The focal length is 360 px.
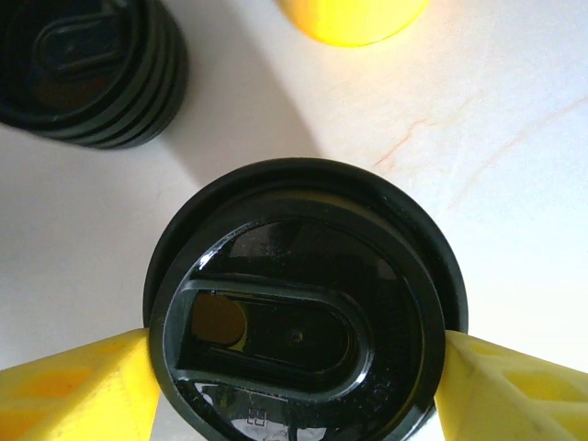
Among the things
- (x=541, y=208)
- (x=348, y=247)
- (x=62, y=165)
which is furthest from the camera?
(x=62, y=165)

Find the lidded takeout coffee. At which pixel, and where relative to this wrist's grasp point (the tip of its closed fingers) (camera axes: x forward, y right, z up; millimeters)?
(302, 322), offset (-2, 1, 8)

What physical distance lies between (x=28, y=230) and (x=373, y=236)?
237 mm

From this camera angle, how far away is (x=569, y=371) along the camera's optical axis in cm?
7.0

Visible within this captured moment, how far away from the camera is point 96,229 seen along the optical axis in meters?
0.222

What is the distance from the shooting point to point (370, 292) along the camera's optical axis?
0.087 meters

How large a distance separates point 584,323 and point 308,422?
0.184 meters

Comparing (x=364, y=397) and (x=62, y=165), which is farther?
(x=62, y=165)

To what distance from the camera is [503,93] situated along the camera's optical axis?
0.190 metres

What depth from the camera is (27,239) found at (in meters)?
0.228

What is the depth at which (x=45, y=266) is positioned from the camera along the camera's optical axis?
0.749 ft

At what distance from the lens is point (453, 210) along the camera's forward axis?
0.197 meters

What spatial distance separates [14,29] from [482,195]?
24.4cm

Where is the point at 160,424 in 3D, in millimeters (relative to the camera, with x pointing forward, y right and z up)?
(227, -84, -130)

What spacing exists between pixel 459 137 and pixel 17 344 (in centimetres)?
30.2

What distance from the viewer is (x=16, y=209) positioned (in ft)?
0.747

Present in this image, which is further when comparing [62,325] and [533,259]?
[62,325]

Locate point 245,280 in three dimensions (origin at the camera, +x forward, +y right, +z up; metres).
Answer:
(0.088, -0.011, -0.015)
